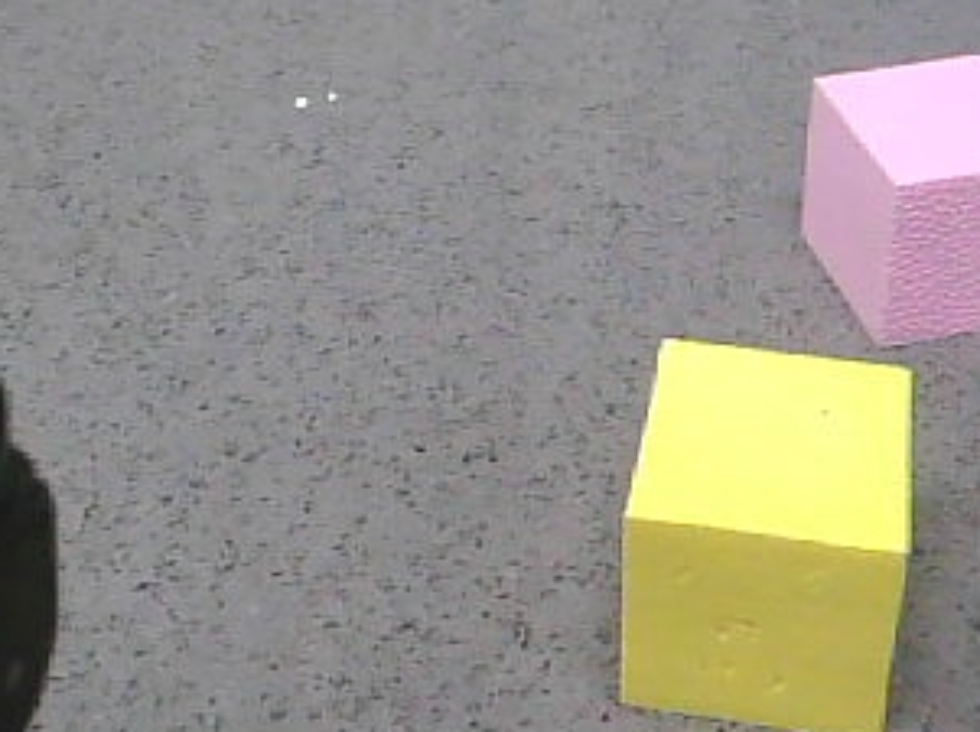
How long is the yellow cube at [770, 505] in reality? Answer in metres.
Approximately 0.083 m

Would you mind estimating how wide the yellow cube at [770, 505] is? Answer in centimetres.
Approximately 5.8 cm

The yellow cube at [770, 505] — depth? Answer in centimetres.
Approximately 34.1 cm

